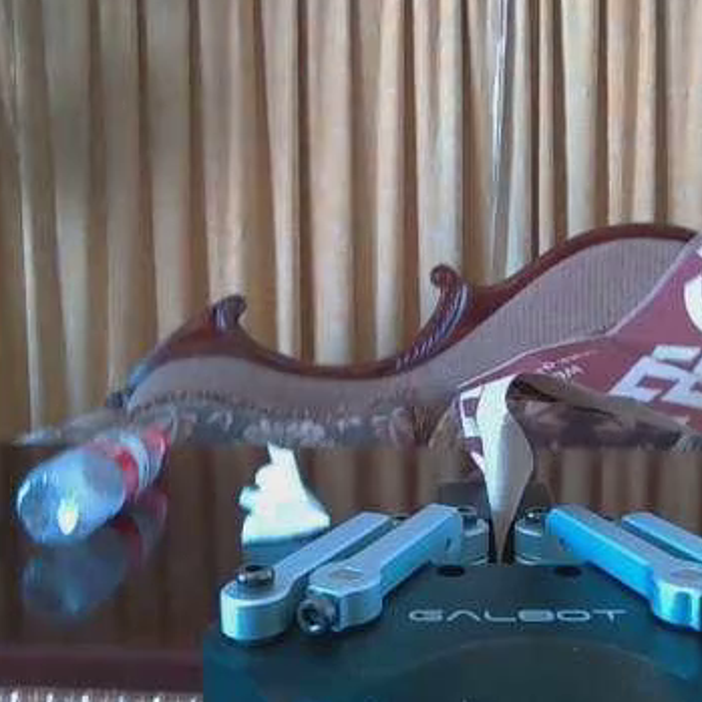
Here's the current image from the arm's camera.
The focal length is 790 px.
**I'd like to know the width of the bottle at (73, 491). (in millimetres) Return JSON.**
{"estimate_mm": 61}

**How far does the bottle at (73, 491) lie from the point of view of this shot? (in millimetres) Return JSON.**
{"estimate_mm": 597}

